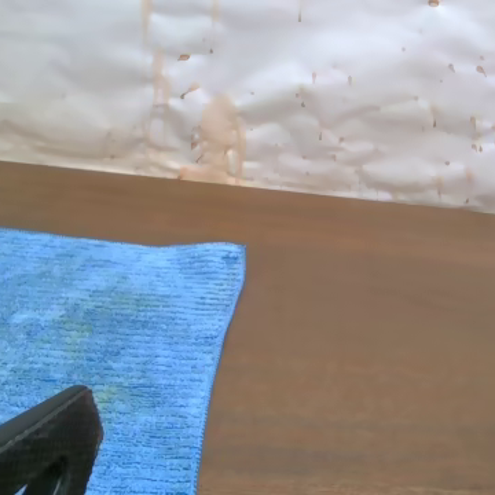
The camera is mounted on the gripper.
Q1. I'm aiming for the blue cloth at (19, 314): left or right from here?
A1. It's left for the blue cloth at (19, 314).

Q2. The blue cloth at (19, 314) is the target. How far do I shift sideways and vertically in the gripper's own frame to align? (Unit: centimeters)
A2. The gripper should go 23.5 cm left and 12.7 cm down.

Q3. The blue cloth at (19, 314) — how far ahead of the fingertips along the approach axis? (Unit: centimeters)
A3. 20.2 cm or so.

